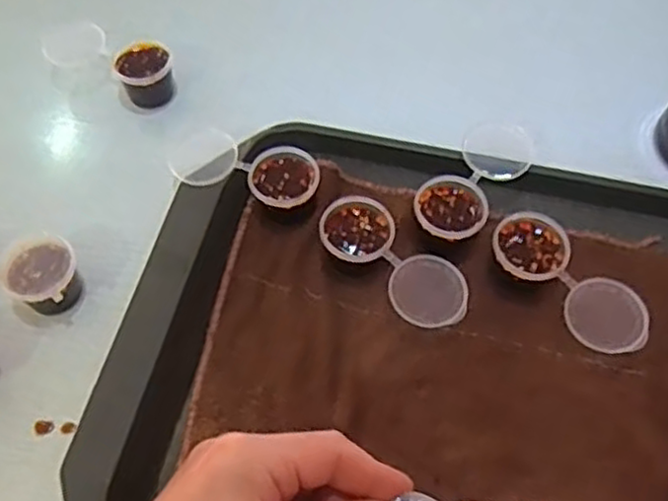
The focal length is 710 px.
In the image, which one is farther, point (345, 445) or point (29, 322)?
point (29, 322)

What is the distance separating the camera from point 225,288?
39.2cm

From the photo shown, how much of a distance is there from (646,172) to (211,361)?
28.4 centimetres

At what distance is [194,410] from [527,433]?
0.166 m

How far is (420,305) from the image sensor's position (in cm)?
36.4

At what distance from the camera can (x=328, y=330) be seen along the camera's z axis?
0.379 meters

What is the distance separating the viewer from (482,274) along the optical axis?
398 mm

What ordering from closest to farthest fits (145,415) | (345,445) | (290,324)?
1. (345,445)
2. (145,415)
3. (290,324)

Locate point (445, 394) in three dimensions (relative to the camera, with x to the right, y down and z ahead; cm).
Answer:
(5.6, 7.3, 36.3)

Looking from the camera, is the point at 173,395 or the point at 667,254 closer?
the point at 173,395

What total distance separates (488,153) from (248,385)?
7.37 inches

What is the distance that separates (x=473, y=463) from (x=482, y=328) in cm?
7.2

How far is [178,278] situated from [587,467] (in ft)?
0.737

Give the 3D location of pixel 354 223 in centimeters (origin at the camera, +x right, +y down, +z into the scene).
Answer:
(1.1, -1.5, 38.7)

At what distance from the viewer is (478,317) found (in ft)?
1.270

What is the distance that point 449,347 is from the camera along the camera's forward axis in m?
0.377

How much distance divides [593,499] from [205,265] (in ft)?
0.739

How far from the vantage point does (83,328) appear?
388mm

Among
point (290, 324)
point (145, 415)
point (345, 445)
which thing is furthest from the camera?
point (290, 324)

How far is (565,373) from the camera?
0.370 m

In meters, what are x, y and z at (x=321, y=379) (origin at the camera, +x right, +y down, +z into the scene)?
(-0.007, 0.066, 0.365)

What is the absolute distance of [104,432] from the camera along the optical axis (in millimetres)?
330

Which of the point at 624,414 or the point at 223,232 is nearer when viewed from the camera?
the point at 624,414
